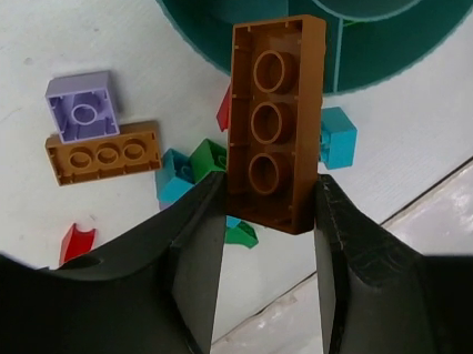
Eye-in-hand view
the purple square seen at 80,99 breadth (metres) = 0.034
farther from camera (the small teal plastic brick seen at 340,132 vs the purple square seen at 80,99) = small teal plastic brick
